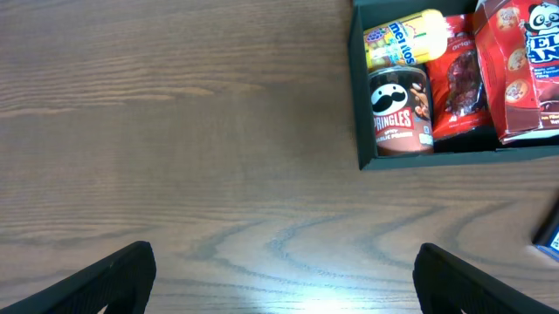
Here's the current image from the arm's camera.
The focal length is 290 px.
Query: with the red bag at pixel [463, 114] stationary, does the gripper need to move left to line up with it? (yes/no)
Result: no
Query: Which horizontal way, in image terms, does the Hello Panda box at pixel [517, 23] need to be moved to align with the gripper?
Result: left
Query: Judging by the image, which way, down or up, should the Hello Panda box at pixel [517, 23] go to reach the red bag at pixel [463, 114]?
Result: down
